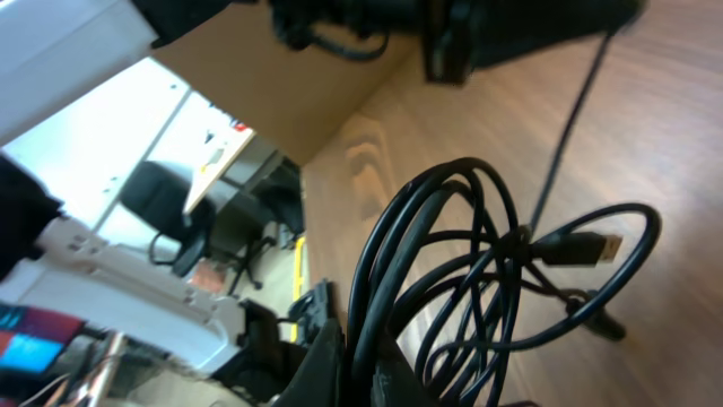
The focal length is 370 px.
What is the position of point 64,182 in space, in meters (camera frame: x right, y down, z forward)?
(-2.146, -0.149, 2.656)

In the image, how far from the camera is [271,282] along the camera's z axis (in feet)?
8.049

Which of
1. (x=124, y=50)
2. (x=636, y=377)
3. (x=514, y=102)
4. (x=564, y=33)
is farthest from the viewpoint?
(x=514, y=102)

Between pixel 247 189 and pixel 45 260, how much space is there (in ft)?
8.225

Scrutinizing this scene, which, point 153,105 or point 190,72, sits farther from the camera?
point 153,105

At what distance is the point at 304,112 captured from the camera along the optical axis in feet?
2.712

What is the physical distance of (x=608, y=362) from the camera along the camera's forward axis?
275 millimetres

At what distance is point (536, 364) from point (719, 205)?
184 millimetres

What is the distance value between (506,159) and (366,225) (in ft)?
0.791

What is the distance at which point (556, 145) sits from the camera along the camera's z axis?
1.312 feet

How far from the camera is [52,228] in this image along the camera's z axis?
287 mm

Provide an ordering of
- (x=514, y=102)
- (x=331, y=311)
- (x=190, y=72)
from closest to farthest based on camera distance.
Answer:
(x=514, y=102) → (x=331, y=311) → (x=190, y=72)

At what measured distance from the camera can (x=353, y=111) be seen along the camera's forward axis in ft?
2.764

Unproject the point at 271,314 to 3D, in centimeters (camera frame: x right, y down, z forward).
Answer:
(-10.5, 13.6, 44.6)

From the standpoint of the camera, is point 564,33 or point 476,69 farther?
point 476,69

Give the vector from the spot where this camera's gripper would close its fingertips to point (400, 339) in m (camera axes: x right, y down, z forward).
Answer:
(0.051, 0.126, 0.335)

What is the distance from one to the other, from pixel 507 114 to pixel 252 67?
51.8 cm

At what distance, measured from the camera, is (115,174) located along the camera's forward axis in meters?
2.702

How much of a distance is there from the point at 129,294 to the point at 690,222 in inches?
17.86

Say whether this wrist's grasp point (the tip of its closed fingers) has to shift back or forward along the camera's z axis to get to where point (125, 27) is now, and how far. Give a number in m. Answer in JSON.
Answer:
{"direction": "forward", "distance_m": 0.105}

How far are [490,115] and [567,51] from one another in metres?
0.116

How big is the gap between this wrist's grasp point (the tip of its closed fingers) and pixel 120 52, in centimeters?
21.4

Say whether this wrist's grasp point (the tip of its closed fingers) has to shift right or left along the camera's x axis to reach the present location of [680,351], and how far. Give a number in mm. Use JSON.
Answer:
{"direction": "right", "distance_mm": 222}

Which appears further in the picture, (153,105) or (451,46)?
(153,105)

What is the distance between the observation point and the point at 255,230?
294.5cm

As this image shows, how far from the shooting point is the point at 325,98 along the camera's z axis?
813 millimetres

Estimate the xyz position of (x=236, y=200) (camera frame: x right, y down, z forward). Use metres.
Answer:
(-0.919, -0.017, 2.781)
